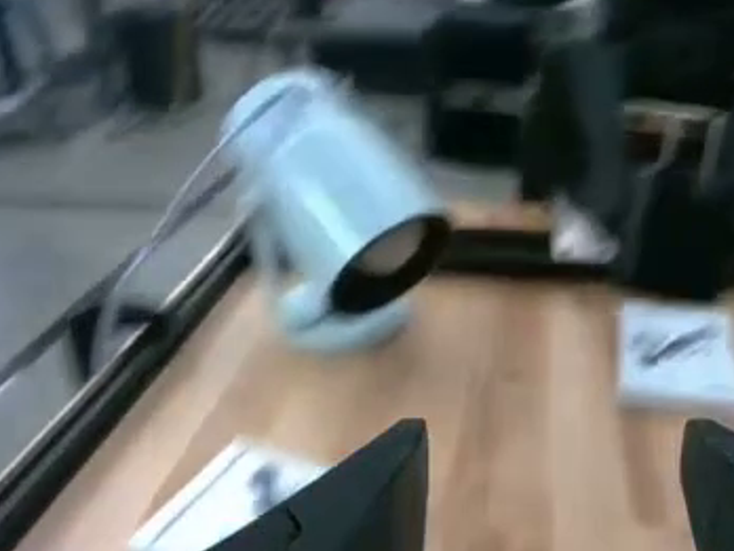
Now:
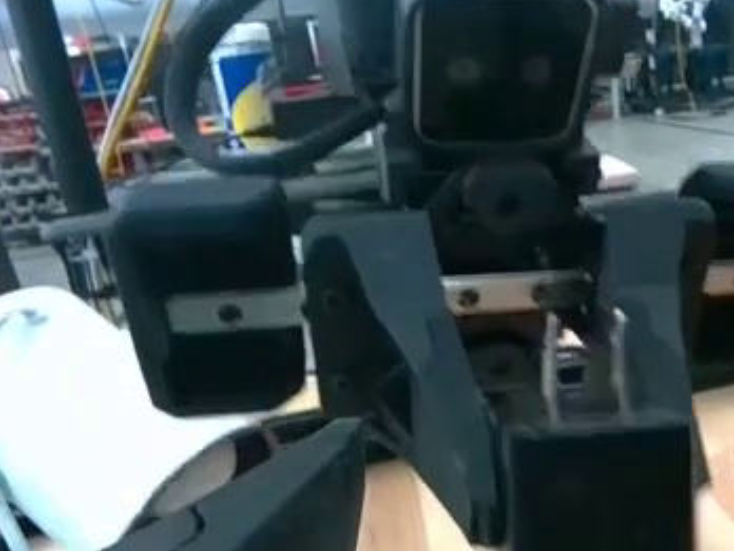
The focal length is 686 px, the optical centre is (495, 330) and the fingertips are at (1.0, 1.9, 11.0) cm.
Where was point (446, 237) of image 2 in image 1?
[633, 69]
